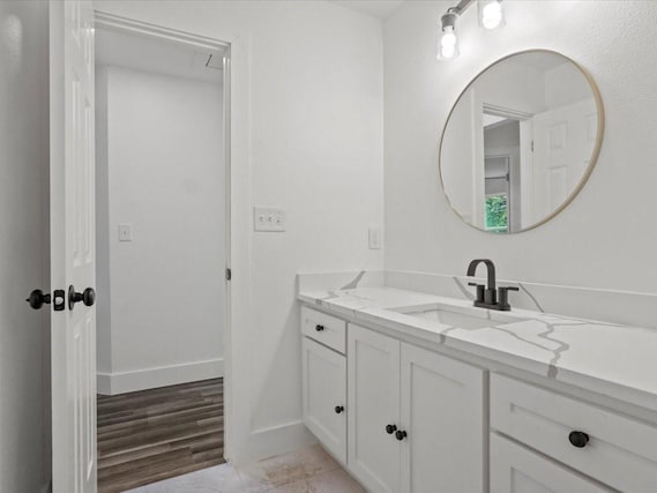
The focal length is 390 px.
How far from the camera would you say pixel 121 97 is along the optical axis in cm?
274

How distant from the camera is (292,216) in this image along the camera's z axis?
1996 mm

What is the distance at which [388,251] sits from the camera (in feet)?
7.37

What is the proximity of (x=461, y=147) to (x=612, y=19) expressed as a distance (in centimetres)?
68

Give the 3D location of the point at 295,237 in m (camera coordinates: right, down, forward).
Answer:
(-0.18, -0.05, 2.00)

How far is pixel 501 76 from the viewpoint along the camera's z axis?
1.60m

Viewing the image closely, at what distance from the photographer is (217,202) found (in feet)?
10.1

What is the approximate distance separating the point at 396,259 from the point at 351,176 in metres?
0.53

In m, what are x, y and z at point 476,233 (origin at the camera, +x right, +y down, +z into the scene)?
(0.66, -0.06, 1.72)

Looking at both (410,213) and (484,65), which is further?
(410,213)

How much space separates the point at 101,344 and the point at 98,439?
827 mm

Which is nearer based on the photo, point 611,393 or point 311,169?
point 611,393

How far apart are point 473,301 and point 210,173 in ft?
7.39

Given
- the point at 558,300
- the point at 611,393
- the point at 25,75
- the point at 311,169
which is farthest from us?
the point at 311,169

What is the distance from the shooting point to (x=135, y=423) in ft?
7.35

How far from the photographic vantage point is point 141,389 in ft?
9.04

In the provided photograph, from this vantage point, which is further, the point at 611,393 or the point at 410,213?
the point at 410,213

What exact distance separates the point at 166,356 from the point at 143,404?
0.42 m

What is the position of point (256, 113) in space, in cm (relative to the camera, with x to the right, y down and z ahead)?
(-36, -66, 191)

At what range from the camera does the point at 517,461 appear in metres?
0.89

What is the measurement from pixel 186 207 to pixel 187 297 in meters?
0.69

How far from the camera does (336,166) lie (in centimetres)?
212

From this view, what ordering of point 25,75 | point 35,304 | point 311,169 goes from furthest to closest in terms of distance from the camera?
point 311,169 → point 25,75 → point 35,304
